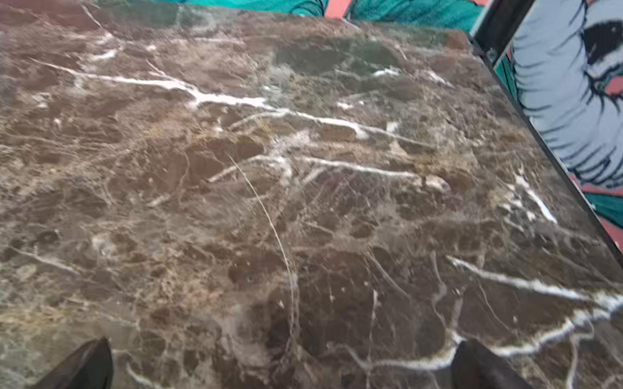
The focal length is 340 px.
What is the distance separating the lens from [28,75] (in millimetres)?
241

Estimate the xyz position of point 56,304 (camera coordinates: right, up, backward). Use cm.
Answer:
(-12.5, -5.0, -16.1)

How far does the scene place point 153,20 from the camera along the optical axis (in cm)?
30.9

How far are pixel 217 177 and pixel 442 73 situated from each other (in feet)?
0.802

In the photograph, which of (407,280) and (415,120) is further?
(415,120)

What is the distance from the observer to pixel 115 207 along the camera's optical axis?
19.5 cm

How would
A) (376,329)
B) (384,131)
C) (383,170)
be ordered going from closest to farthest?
1. (376,329)
2. (383,170)
3. (384,131)

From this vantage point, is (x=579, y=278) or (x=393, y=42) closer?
(x=579, y=278)

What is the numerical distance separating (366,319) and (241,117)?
0.157 meters

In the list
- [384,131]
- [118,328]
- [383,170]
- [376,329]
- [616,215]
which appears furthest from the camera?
[616,215]

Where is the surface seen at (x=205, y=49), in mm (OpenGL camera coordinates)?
(-98, 125, -298)

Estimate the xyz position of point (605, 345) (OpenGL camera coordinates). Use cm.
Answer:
(15.6, -7.4, -20.7)

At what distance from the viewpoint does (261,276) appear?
190 mm

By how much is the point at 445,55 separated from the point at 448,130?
112mm

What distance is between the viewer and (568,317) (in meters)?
0.213

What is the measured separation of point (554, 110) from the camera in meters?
0.374

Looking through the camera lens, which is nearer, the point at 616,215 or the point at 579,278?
the point at 579,278

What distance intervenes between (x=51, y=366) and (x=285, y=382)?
0.342ft

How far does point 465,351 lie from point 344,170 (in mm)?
164

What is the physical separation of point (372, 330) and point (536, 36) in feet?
1.251

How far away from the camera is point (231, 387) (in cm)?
15.9

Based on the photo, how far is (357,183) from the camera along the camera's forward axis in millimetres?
241

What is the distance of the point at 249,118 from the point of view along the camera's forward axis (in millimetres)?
257
